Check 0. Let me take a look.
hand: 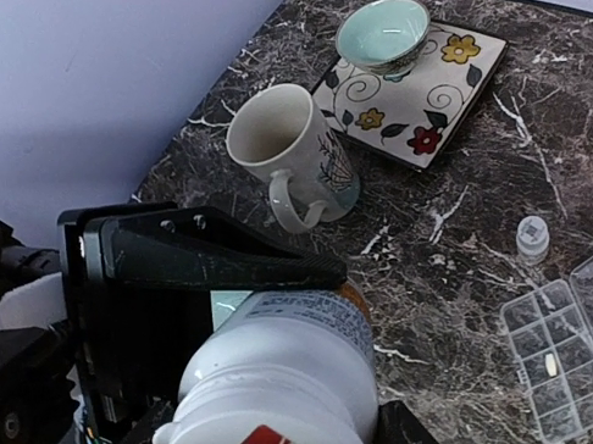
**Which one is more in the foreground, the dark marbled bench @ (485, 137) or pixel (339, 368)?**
pixel (339, 368)

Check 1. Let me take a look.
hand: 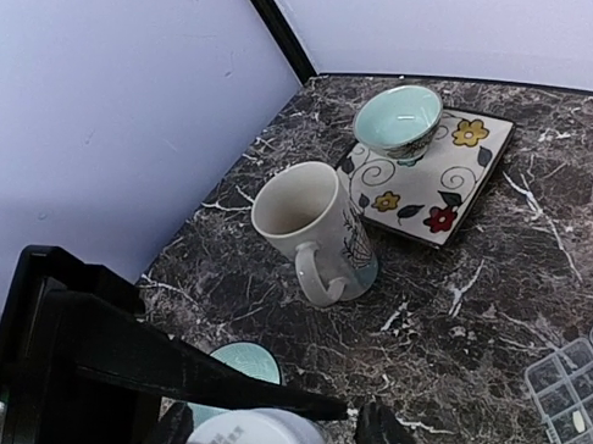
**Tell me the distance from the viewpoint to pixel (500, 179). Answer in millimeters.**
~454 millimetres

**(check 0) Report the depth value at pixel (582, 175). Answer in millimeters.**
~341 millimetres

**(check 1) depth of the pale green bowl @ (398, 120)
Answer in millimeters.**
~536 millimetres

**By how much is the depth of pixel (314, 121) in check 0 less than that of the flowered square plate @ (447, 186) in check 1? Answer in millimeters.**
125 millimetres

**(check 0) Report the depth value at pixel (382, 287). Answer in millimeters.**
~400 millimetres

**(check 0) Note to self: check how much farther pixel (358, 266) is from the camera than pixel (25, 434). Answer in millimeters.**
~340 millimetres

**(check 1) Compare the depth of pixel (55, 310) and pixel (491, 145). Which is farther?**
pixel (491, 145)

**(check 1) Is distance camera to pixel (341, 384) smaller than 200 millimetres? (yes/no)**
no

